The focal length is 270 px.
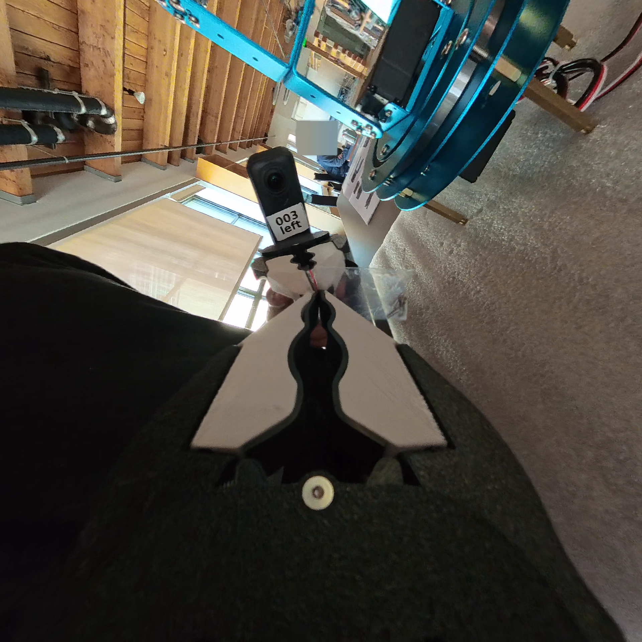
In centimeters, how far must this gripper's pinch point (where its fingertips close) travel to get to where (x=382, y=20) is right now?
16.1

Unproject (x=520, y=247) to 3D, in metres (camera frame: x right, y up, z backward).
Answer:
(0.102, 0.038, -0.138)

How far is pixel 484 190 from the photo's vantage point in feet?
0.582

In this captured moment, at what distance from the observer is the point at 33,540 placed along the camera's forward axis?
13.0cm

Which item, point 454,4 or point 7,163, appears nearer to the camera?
point 454,4

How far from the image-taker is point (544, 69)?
0.150 m

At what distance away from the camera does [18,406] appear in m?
0.167

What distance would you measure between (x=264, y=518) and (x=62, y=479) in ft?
0.578

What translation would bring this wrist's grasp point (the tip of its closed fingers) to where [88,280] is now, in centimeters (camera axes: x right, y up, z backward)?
(-25.0, 2.9, -13.8)

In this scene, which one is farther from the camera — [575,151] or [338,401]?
[575,151]

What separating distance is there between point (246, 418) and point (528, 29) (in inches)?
6.96

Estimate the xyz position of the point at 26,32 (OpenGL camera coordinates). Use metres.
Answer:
(-2.246, 2.197, -2.052)

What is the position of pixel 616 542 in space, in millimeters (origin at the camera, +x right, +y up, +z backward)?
(85, -64, -77)

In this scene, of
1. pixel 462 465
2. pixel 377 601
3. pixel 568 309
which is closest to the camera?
pixel 377 601

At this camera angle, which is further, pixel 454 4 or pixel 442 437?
pixel 454 4

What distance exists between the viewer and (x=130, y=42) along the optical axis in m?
3.067

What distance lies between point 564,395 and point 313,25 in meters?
0.228

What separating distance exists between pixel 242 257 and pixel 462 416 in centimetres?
331.5

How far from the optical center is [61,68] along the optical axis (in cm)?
241.8

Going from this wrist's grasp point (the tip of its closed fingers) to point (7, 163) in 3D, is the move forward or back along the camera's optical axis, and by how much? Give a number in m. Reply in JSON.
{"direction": "forward", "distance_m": 1.546}

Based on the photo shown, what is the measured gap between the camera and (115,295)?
0.953ft

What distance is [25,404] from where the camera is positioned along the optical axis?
0.169 m

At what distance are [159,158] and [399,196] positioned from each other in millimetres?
5111

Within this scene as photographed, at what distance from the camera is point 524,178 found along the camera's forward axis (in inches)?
5.91

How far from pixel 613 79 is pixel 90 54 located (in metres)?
4.116

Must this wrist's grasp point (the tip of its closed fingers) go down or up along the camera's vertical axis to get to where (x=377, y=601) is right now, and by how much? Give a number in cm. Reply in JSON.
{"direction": "down", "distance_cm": 5.6}

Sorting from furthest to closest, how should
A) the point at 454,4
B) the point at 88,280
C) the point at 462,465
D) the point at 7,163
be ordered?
the point at 7,163 → the point at 88,280 → the point at 454,4 → the point at 462,465
